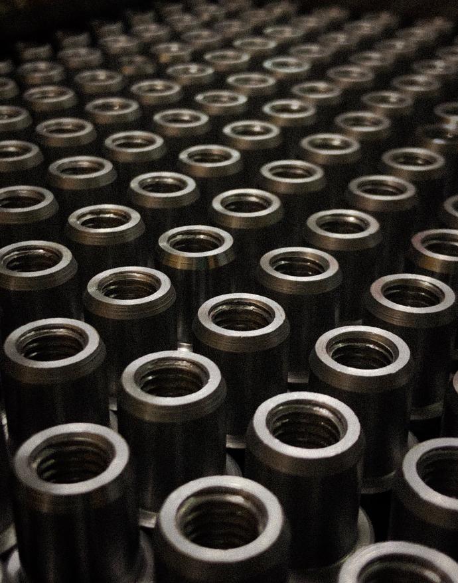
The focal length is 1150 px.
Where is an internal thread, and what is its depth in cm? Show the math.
Location: (221, 519)
Edges: (176, 518), (265, 520)
Span in pixels = sqrt((265 - 176)^2 + (520 - 518)^2) = 89 px
Actual span: about 1.7 cm
Distance from the camera = focal length * actual span / span in pixels = 1150 * 1.7 / 89 = 22.0 cm
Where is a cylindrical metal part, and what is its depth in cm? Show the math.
Location: (172, 423)
Edges: (153, 525), (178, 350)
Span in pixels = sqrt((178 - 153)^2 + (525 - 350)^2) = 177 px
Actual span: about 3.9 cm
Distance from the camera = focal length * actual span / span in pixels = 1150 * 3.9 / 177 = 25.3 cm
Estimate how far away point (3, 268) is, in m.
0.294
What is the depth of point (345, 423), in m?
0.242
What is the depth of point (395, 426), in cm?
26.9
